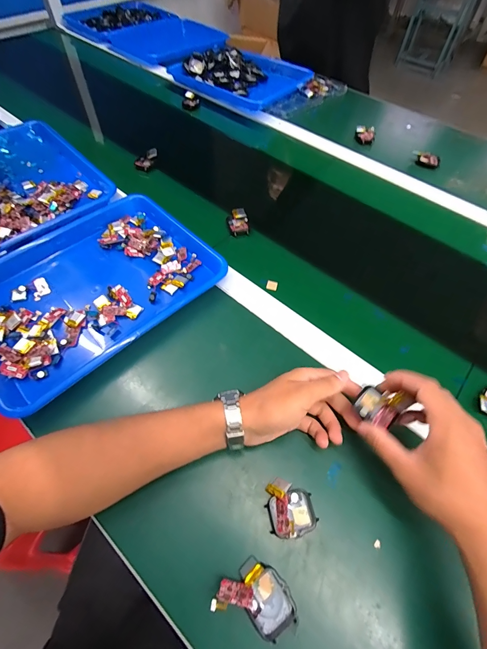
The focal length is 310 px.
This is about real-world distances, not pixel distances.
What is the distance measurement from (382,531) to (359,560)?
0.123 ft

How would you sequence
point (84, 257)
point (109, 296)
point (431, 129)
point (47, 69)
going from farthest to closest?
point (47, 69) > point (431, 129) > point (84, 257) > point (109, 296)

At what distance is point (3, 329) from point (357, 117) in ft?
2.840

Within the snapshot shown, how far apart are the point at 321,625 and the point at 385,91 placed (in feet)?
9.598

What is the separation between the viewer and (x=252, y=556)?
0.295 meters

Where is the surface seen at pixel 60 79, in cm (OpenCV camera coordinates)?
(-65.5, -87.9, 110.6)

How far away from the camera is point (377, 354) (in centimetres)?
46.9

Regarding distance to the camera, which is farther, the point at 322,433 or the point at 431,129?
the point at 431,129

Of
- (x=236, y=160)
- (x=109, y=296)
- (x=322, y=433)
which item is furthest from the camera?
(x=236, y=160)

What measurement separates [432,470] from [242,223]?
0.436m

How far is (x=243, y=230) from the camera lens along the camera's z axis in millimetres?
527

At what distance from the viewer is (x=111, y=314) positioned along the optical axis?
16.64 inches

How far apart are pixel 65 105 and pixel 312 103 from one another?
980 mm

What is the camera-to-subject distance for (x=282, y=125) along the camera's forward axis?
72.2 cm

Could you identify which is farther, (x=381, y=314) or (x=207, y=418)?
(x=381, y=314)

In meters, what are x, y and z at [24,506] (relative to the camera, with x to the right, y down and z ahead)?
(-0.183, 0.152, 0.258)

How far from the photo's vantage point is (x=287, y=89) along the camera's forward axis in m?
0.779

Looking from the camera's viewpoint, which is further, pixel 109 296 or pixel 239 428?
pixel 109 296

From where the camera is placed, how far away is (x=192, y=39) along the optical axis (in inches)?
39.61

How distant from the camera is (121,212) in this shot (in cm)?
52.4

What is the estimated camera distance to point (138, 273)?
46.9 centimetres

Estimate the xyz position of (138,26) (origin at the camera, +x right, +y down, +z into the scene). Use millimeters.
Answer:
(-324, -923, 955)

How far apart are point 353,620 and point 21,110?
4.098 ft
